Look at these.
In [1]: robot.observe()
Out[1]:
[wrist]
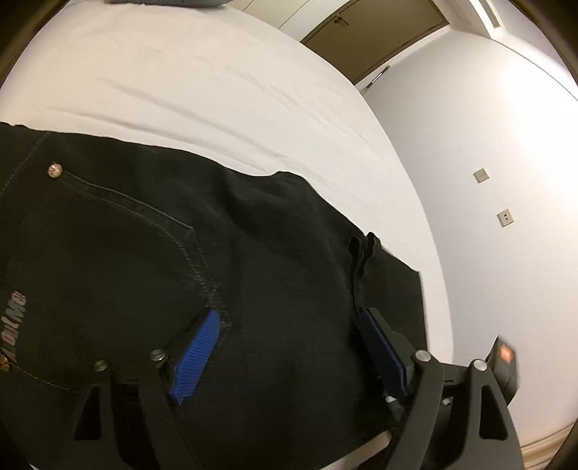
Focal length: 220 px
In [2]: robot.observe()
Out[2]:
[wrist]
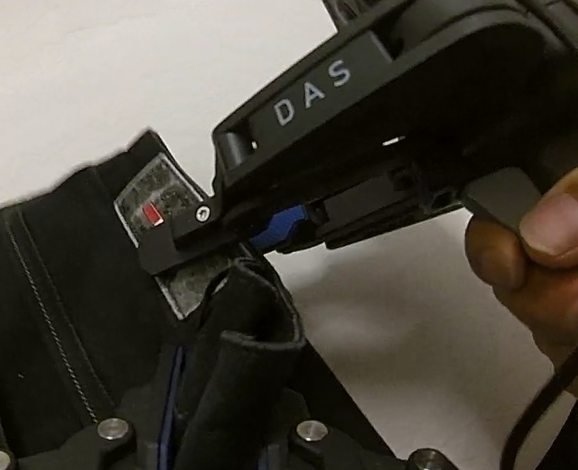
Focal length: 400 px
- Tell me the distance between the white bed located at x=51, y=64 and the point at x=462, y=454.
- 0.61 meters
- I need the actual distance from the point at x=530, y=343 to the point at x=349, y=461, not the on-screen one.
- 0.20 meters
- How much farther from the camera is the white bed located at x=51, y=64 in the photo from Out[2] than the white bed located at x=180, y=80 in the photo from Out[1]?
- 0.21 meters
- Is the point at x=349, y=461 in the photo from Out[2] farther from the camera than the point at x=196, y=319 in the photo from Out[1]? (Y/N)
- N
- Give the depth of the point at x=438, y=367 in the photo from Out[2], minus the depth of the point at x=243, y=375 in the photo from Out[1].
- 0.08 meters
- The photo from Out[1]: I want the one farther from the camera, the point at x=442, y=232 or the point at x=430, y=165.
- the point at x=430, y=165
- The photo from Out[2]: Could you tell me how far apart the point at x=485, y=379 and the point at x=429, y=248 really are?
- 0.09 meters
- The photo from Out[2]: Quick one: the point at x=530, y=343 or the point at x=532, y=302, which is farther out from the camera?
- the point at x=530, y=343
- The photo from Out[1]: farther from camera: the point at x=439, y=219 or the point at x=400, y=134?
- the point at x=400, y=134
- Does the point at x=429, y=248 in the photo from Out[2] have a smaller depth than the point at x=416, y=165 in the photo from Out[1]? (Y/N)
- Y
